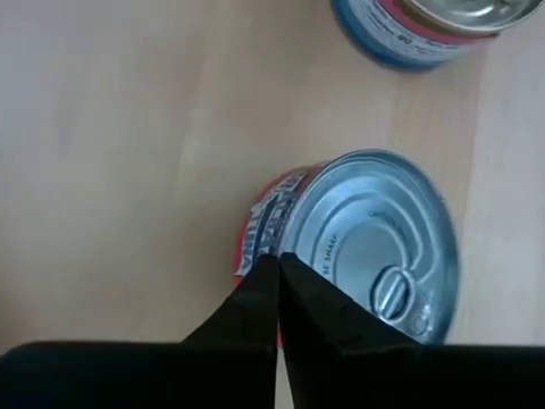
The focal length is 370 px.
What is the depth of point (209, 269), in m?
0.160
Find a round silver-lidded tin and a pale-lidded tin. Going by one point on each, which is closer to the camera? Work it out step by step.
Round silver-lidded tin: at (351, 211), depth ≈ 12.4 cm
Pale-lidded tin: at (414, 33), depth ≈ 15.3 cm
Comparison: 12.4 < 15.3
Answer: round silver-lidded tin
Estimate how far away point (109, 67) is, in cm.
16.0
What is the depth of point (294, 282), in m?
0.085
